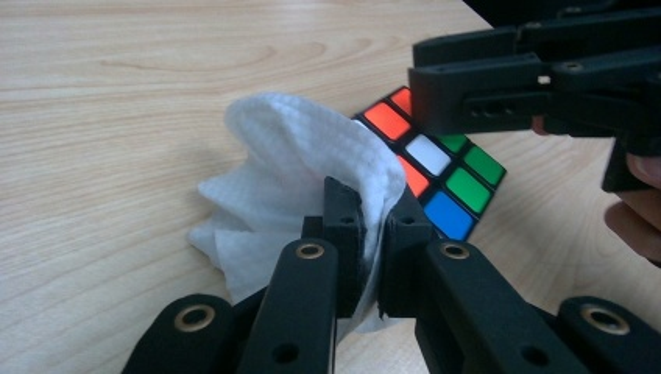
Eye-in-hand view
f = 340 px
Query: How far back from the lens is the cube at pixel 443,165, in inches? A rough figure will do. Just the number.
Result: 5
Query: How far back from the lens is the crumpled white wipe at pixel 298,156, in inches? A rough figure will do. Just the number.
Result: 4
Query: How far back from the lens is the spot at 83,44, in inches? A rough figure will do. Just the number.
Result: 7
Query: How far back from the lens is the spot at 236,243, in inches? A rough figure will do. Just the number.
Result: 4
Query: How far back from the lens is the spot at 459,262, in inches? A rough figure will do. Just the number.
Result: 3
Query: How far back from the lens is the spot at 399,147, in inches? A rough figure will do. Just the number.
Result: 5
